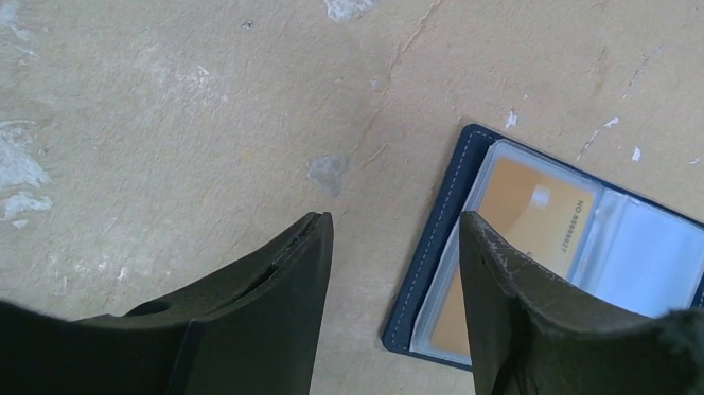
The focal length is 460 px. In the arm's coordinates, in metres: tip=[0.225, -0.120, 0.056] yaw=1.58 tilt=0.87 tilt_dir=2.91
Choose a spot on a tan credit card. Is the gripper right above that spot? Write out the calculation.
Tan credit card: pixel (534, 207)
Going straight down, the gripper lands at: (370, 205)
Offset right in the image ~ 0.071 m
Offset up in the image ~ -0.002 m
Image right, in the arm's axes = (cos(yaw), sin(yaw)) = (cos(1.58), sin(1.58)) = (-0.009, 1.000)
Image up, in the arm's axes = (-sin(yaw), cos(yaw)) = (-1.000, -0.009)
Move = offset right * image right + offset up * image up = 0.071 * (-0.009, 1.000) + (-0.002) * (-1.000, -0.009) = (0.001, 0.071) m
New position = tip + move = (0.225, -0.120) + (0.001, 0.071) = (0.226, -0.049) m
Length of the move = sqrt(0.001**2 + 0.071**2) = 0.071 m
Lined up (within 0.02 m)? 0.071 >= 0.02, so no
